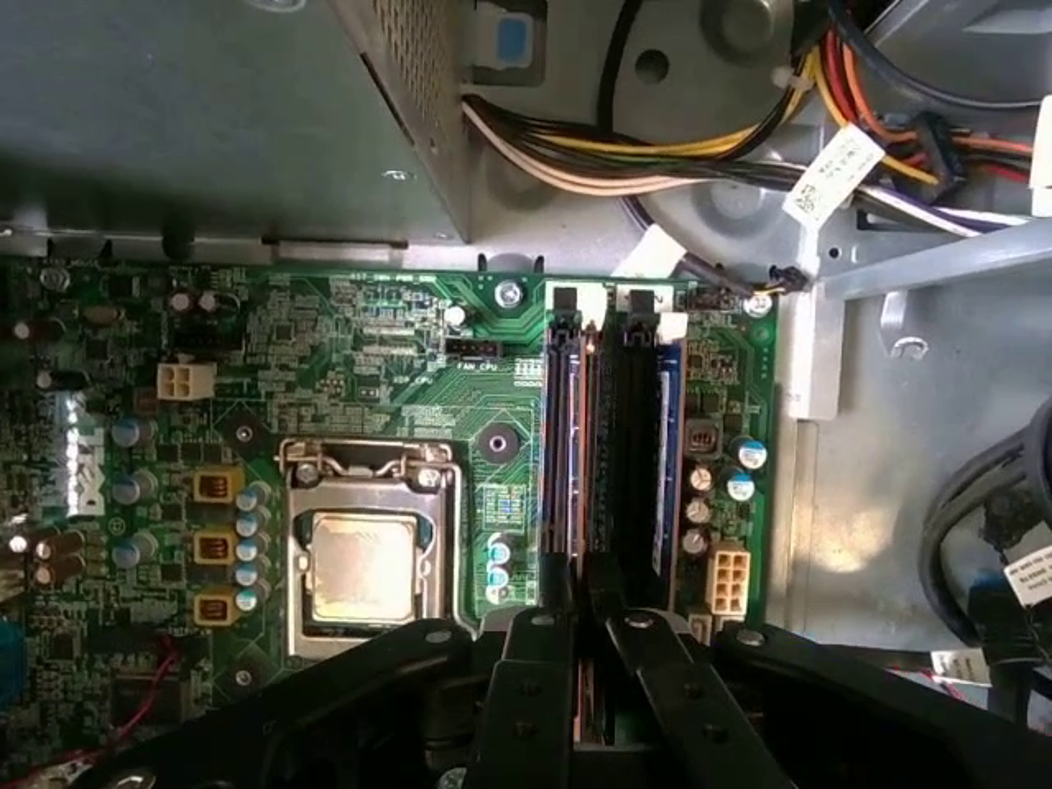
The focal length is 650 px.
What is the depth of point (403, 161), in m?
0.11
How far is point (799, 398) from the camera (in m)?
0.20
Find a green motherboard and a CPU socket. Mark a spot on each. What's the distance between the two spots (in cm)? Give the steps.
Green motherboard: at (268, 464), depth ≈ 19.2 cm
CPU socket: at (373, 505), depth ≈ 18.9 cm
Difference in the image plane ≈ 3.4 cm
Depth difference = 19.2 − 18.9 = 0.3 cm
Straight-line distance = √(difference in the image plane² + depth difference²) = √(3.4² + 0.3²) = 3.4 cm
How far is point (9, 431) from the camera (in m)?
0.19
